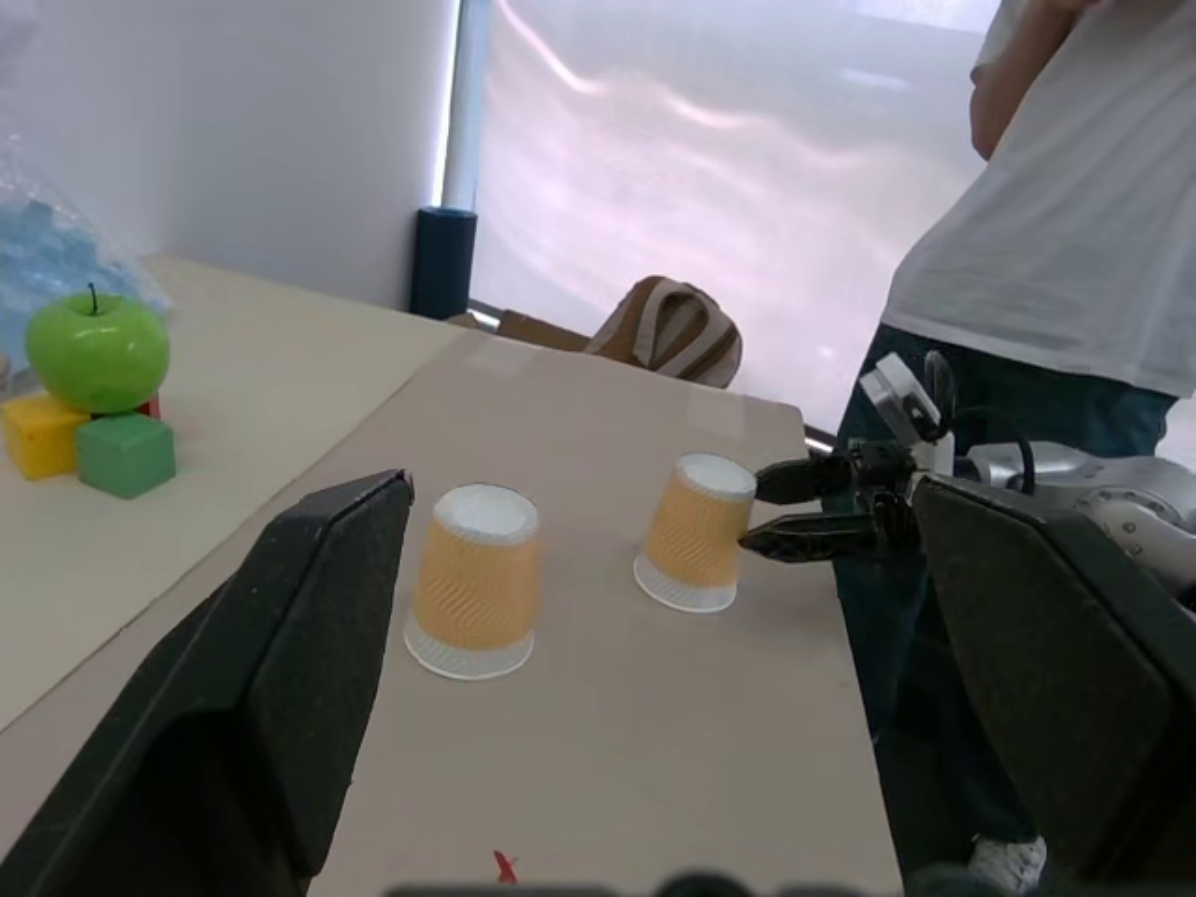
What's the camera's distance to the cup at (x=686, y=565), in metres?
Depth: 0.46 metres.
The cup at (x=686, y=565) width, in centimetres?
It's about 5 centimetres across.
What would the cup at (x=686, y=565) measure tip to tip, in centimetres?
Somewhere around 10 centimetres.
